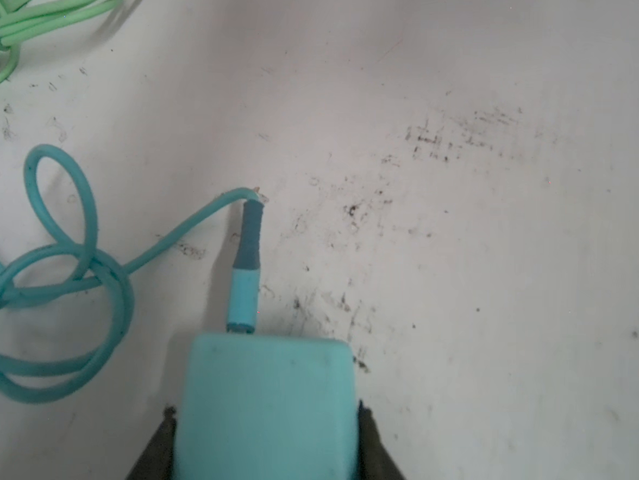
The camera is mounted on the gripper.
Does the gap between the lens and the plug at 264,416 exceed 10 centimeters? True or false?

False

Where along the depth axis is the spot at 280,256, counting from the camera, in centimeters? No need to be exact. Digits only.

13

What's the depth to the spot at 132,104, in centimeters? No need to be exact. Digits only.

15

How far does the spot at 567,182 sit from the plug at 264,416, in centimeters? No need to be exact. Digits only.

12

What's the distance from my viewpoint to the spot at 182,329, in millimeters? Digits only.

115

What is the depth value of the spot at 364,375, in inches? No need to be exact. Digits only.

4

